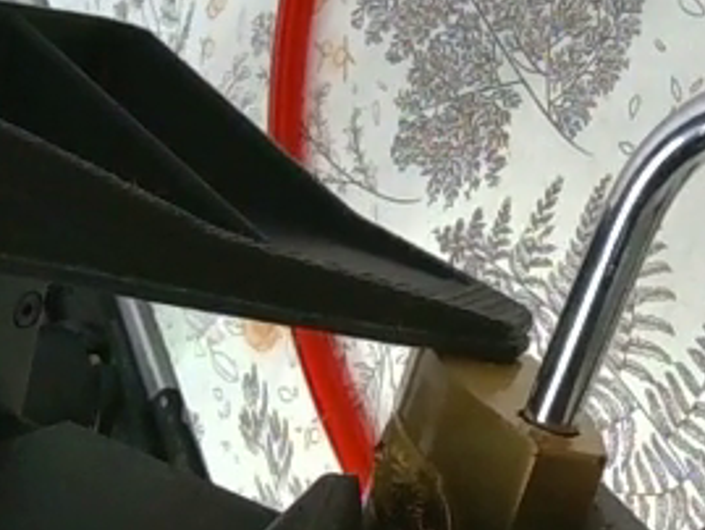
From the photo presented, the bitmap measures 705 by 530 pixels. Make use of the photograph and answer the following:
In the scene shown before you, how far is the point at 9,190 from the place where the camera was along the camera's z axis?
0.407 feet

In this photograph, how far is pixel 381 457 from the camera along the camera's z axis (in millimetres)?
147

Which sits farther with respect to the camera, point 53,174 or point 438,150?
point 438,150

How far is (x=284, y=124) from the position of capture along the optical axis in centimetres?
44.1

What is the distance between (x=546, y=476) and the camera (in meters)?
0.123

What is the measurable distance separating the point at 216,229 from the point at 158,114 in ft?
0.152

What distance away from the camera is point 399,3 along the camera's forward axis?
0.411 meters

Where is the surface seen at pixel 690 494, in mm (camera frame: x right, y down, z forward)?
(91, 62, 294)

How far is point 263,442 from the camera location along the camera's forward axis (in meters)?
0.434

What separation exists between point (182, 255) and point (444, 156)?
0.260m

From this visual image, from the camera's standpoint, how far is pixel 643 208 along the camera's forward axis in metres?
0.116

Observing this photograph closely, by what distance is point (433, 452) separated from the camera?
137 mm

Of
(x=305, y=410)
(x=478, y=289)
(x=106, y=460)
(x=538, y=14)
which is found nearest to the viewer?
(x=478, y=289)

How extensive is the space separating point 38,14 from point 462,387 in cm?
7.9

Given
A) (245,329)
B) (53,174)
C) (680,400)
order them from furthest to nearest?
(245,329)
(680,400)
(53,174)

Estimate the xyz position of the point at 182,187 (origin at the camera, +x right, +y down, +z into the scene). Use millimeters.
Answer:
(-21, -10, 149)

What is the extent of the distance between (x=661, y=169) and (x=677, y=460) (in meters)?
0.203

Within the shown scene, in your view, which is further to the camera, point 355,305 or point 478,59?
point 478,59

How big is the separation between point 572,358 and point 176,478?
0.077 meters

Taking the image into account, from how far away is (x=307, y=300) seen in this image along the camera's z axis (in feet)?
0.443

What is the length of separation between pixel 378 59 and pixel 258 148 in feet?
0.835

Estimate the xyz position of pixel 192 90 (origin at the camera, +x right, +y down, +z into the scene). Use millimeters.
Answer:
(-23, -25, 173)
